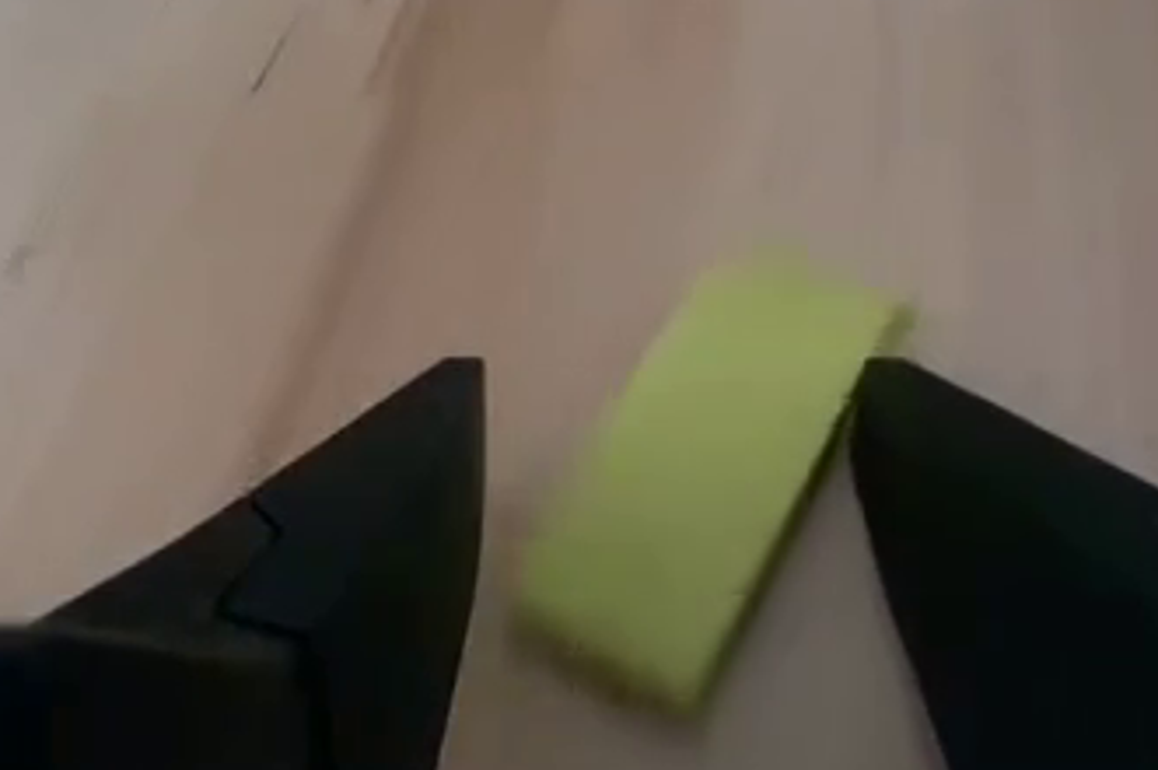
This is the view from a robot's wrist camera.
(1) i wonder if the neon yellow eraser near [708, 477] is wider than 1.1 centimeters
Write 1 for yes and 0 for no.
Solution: 1
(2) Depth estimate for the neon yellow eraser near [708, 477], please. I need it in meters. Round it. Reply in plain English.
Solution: In camera coordinates, the neon yellow eraser near [708, 477] has a depth of 0.11 meters.
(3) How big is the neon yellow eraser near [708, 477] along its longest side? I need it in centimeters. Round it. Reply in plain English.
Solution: Judging from the image, the neon yellow eraser near [708, 477] is about 5 centimeters long.
